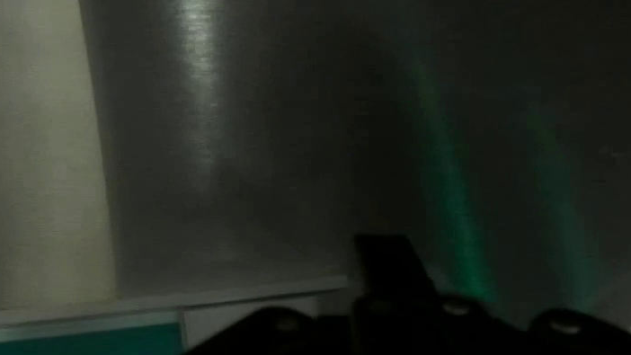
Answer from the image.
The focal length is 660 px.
Given 11 cm, is the spot at column 162, row 299 nearer the camera than that?
=> no
What depth does the camera see the spot at column 404, row 171 at in cm? No need to be exact.
=> The spot at column 404, row 171 lies at roughly 27 cm from the camera.
The spot at column 332, row 161: less than 40 cm from camera?
=> yes
I need to know: is the spot at column 563, row 152 nearer the camera than the spot at column 531, row 21 is?
=> yes
How far back from the lens is the spot at column 201, row 288 in cm? No need to be exact.
=> The spot at column 201, row 288 sits 21 cm from the camera.
distance from camera to the spot at column 386, row 75 in cm? No need to be exact.
=> The camera depth at the spot at column 386, row 75 is 31 cm.
